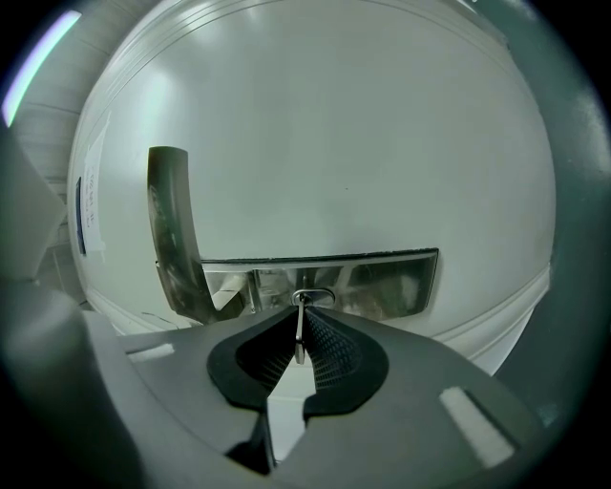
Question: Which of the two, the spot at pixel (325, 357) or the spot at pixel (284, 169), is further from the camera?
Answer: the spot at pixel (284, 169)

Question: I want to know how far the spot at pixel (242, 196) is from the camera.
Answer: 0.116 metres

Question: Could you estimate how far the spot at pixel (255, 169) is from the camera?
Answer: 0.110 metres

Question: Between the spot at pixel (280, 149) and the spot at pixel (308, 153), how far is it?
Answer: 0.024 metres

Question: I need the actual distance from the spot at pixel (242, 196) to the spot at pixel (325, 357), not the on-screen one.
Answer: 0.137 metres

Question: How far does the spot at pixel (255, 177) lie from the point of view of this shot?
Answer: 0.112 metres

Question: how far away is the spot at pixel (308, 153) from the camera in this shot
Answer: 0.103 metres

